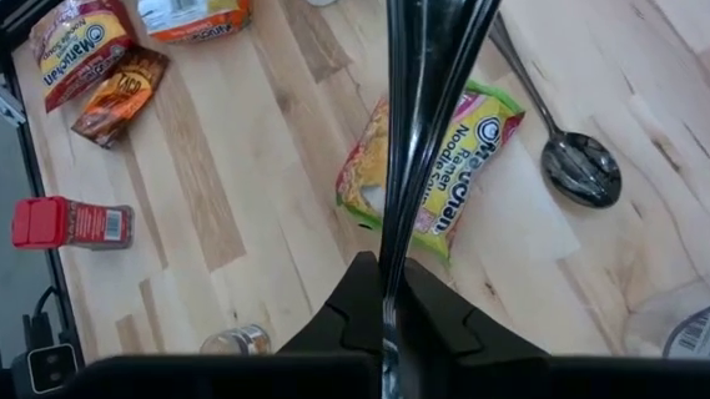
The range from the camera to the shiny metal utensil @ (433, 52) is 7.7 centimetres.
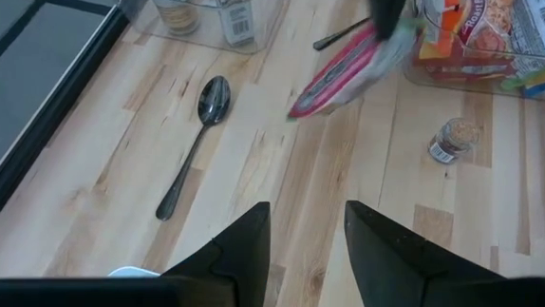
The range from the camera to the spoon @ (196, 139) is 42.1 centimetres.
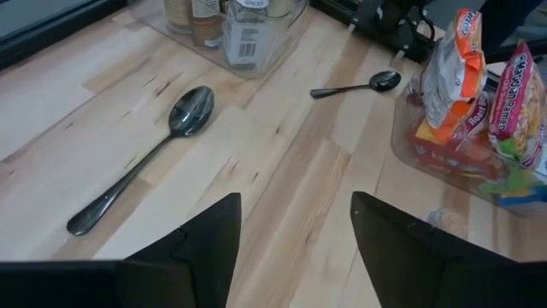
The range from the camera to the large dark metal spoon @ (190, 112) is 32.2 centimetres.
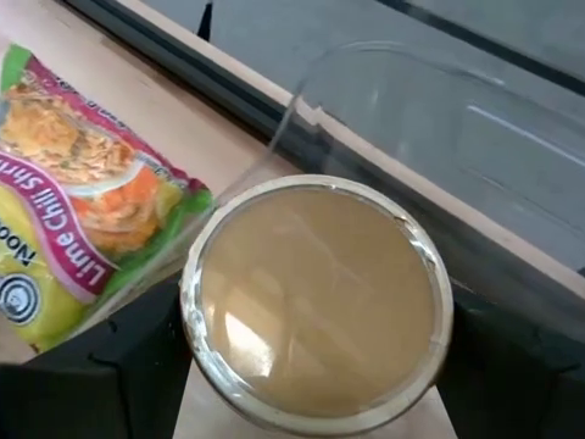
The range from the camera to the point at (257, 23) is 160.7 centimetres.
